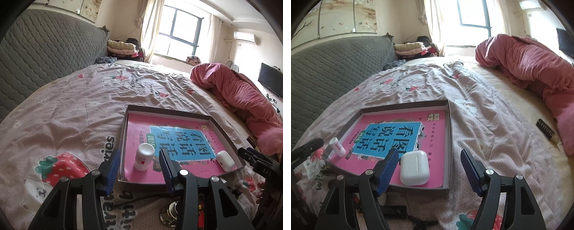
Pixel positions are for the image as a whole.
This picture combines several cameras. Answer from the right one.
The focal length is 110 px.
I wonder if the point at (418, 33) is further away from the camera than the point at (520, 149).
yes

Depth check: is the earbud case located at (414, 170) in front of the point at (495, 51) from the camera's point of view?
yes

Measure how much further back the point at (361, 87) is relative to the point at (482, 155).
My estimate is 46.6 cm.

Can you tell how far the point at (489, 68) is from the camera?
Close to 72.2 cm.

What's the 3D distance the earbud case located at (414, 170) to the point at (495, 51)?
Around 77.8 cm, point to point.

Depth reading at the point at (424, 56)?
It's roughly 162.4 cm from the lens.

